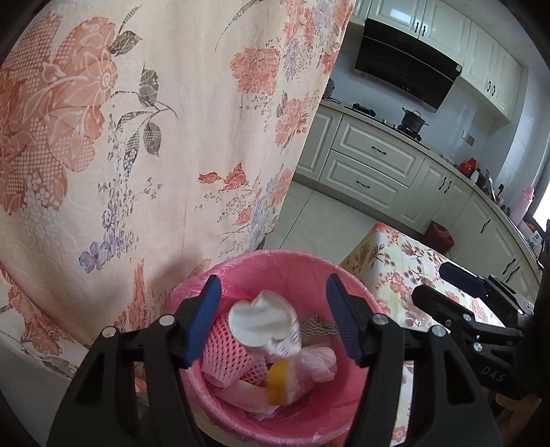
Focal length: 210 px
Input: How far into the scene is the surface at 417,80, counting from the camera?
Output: 122.4 cm
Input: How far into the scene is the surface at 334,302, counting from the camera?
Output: 10.2 cm
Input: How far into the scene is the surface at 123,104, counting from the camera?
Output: 9.4 cm
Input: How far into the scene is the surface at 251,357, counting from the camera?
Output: 25.1 cm
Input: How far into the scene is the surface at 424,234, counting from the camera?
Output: 155.4 cm
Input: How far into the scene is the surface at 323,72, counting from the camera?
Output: 43.2 cm
